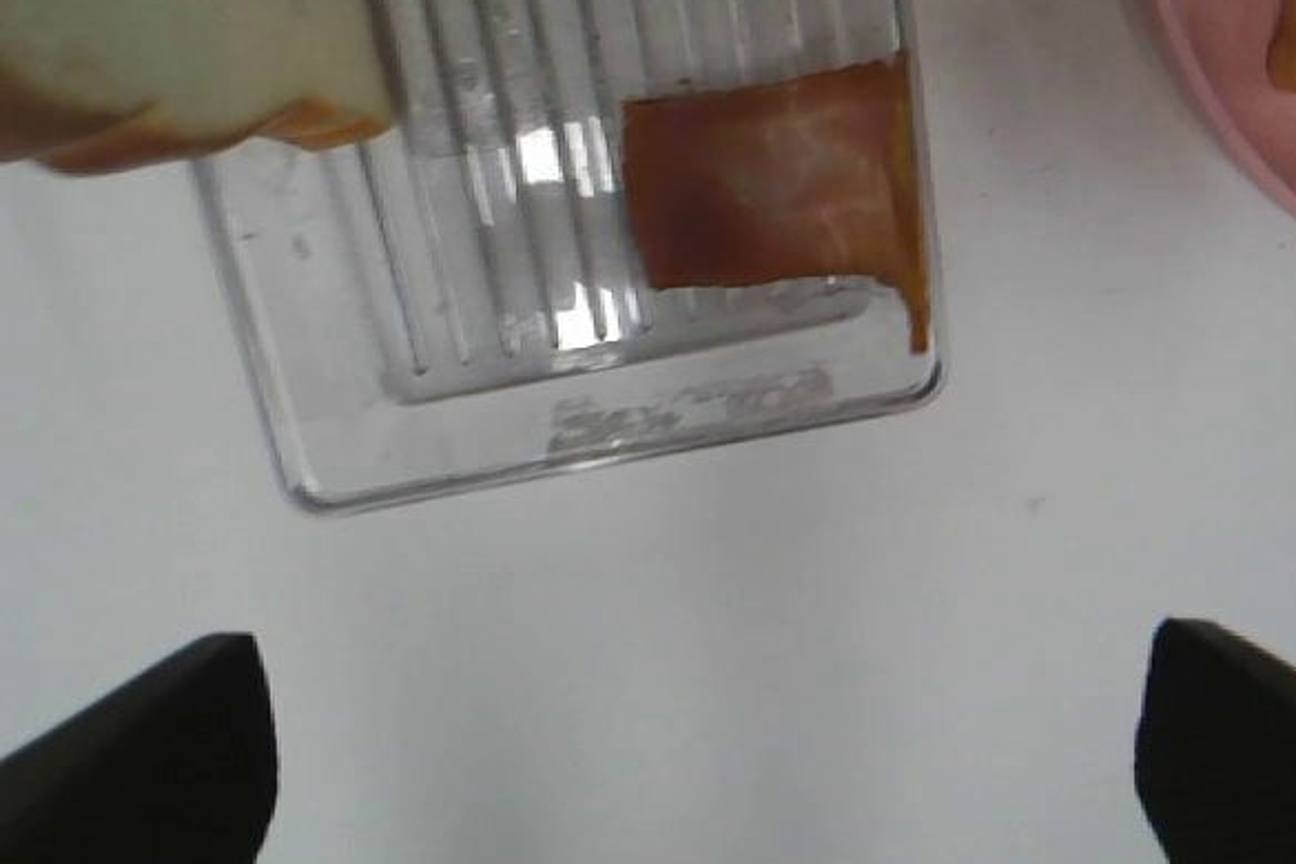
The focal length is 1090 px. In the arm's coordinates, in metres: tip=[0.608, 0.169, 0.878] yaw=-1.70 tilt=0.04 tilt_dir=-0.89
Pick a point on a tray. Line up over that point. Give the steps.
Tray: at (450, 322)
Where the gripper would land: (678, 346)
Gap right in the picture ≈ -0.053 m
Gap up in the picture ≈ 0.005 m
Picture right, in the arm's axes = (cos(yaw), sin(yaw)) = (cos(-1.70), sin(-1.70)) = (-0.129, -0.992)
Picture up, in the arm's axes = (-sin(yaw), cos(yaw)) = (0.992, -0.129)
Move = gap right × picture right + gap up × picture up = -0.053 × (-0.129, -0.992) + 0.005 × (0.992, -0.129) = (0.012, 0.052) m
New position = tip + move = (0.608, 0.169) + (0.012, 0.052) = (0.620, 0.221) m
Length of the move = √(0.012² + 0.052²) = 0.053 m
Lined up before moving (within 0.02 m)? 0.053 ≥ 0.02, so no
